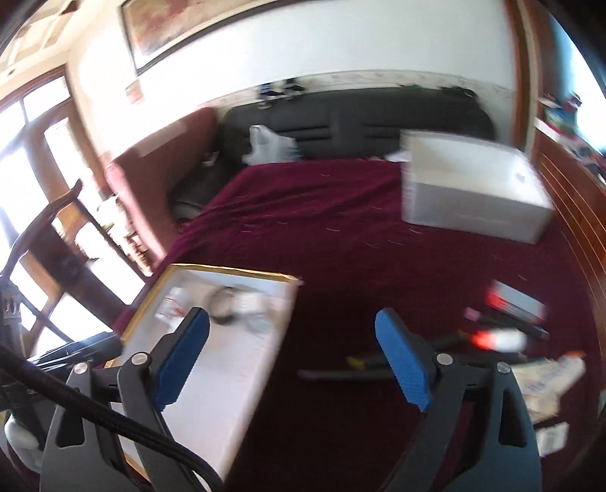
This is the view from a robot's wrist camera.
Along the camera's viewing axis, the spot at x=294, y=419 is 7.9 in out.
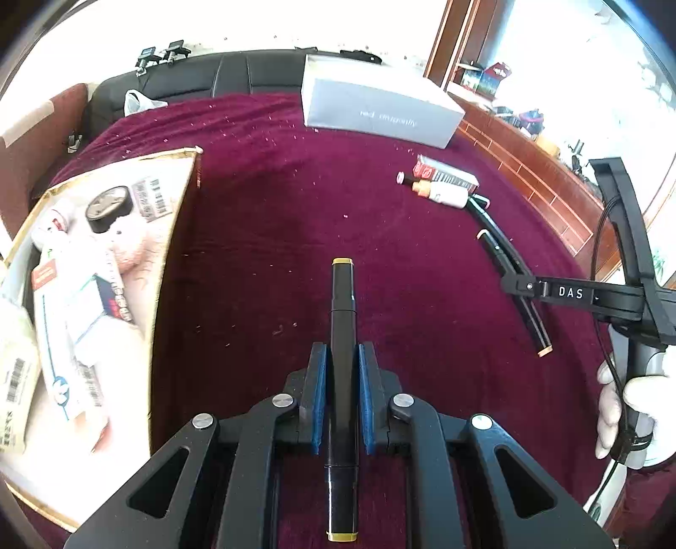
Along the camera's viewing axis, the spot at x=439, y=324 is 7.3 in out.
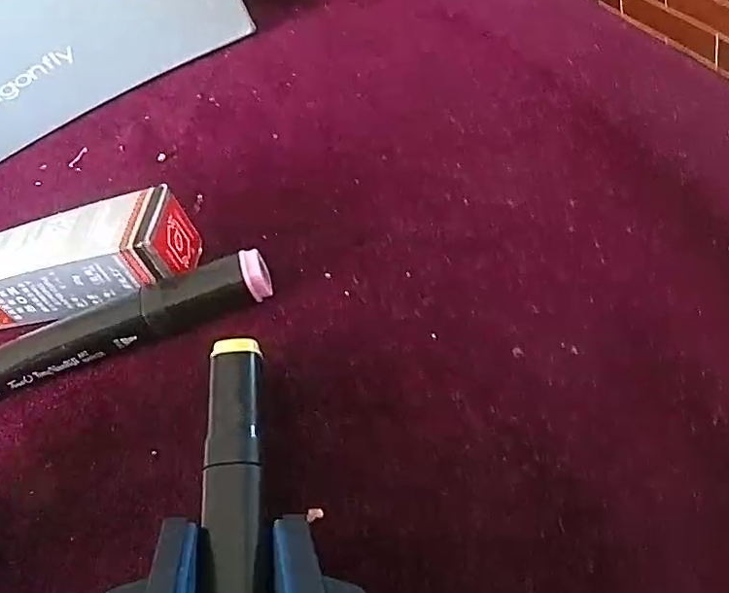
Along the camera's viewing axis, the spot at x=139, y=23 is 10.7 in out.
